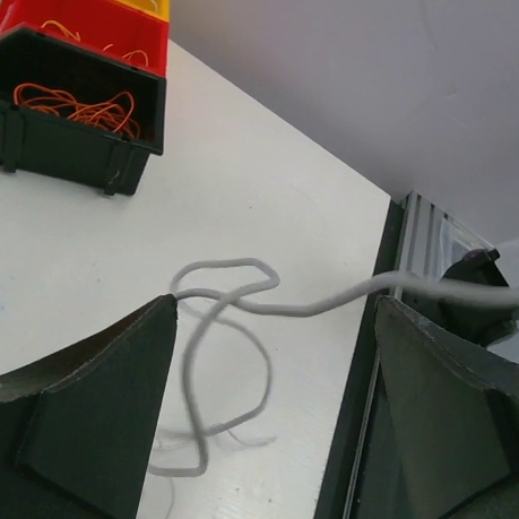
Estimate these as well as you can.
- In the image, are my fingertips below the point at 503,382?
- no
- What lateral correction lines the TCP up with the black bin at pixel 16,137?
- 22.4 centimetres left
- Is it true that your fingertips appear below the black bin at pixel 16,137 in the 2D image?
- yes
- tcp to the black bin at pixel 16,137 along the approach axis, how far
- 23.5 centimetres
